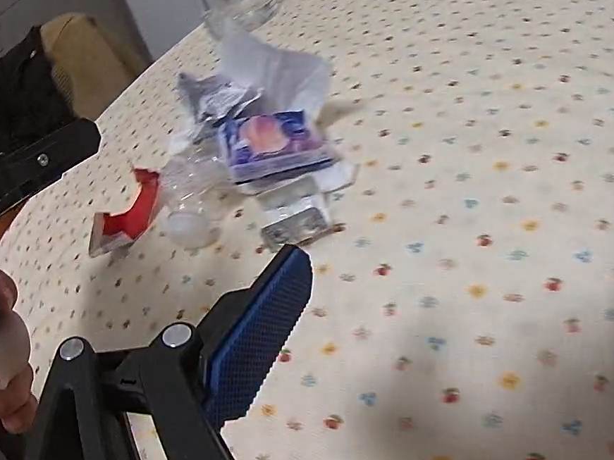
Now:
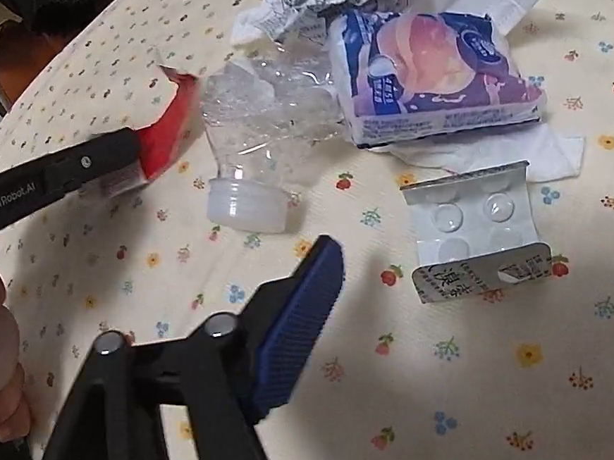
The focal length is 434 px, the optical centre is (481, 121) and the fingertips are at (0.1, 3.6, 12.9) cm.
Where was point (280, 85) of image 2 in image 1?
[197, 168]
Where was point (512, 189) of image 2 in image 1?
[312, 194]
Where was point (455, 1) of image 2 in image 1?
[289, 104]
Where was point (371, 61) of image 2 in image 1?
[236, 142]
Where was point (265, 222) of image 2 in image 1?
[197, 237]
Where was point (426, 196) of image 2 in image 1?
[271, 204]
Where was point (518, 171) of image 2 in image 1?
[309, 182]
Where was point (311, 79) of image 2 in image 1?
[213, 160]
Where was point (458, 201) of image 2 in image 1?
[286, 204]
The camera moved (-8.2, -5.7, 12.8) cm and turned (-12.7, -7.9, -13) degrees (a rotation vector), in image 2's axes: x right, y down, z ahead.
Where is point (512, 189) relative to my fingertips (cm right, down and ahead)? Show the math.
Match in image 1: (312, 194)
Lens distortion: too large to triangulate
Depth by eye ≈ 13.7 cm
Right of the camera = (x - centre x) * depth / focal length = (512 - 481) * 13.7 / 434 = 1.0 cm
Down from the camera = (y - centre y) * depth / focal length = (189 - 121) * 13.7 / 434 = 2.1 cm
Offset = (right, down, depth) - fingertips = (1.0, 2.1, 13.7) - (0.1, 3.6, 12.9) = (0.9, -1.5, 0.8) cm
Would closing now pinch that exact spot? maybe
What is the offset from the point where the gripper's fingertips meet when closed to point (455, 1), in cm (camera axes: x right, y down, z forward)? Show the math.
Match in image 1: (289, 104)
Lens distortion: too large to triangulate
Depth by eye ≈ 19.6 cm
Right of the camera ≈ -1.2 cm
Down from the camera ≈ -5.6 cm
Offset = (right, down, depth) - fingertips = (-1.2, -5.6, 19.6) - (0.1, 3.6, 12.9) = (-1.3, -9.2, 6.7) cm
Would closing now pinch that exact spot? no
